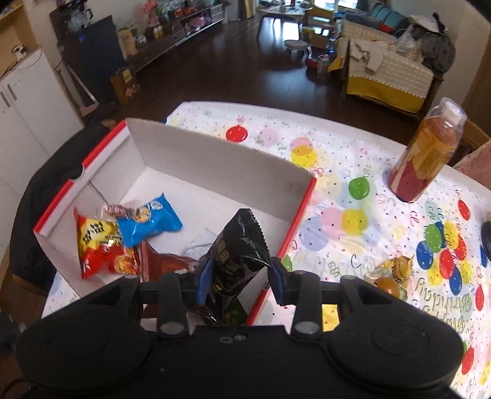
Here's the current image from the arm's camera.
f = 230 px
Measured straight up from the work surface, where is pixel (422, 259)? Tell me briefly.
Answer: Relative to the work surface, the height of pixel (422, 259) is 0.0 centimetres.
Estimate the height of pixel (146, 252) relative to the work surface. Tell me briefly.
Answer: Measured up from the work surface, pixel (146, 252) is at 7.9 centimetres.
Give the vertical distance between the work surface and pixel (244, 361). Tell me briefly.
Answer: Relative to the work surface, the height of pixel (244, 361) is 22.4 centimetres.
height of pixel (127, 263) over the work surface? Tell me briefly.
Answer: Measured up from the work surface, pixel (127, 263) is at 2.4 centimetres.
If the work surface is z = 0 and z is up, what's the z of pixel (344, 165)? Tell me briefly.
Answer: Relative to the work surface, the height of pixel (344, 165) is 0.0 centimetres.
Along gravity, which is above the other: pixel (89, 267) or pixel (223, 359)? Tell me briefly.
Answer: The one that's higher is pixel (223, 359).
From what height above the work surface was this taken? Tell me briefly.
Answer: The lens's height over the work surface is 28.2 centimetres.
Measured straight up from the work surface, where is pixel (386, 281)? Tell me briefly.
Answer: Measured up from the work surface, pixel (386, 281) is at 2.7 centimetres.
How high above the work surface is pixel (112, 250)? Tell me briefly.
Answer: Measured up from the work surface, pixel (112, 250) is at 4.9 centimetres.
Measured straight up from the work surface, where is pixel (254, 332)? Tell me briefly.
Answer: Measured up from the work surface, pixel (254, 332) is at 21.6 centimetres.
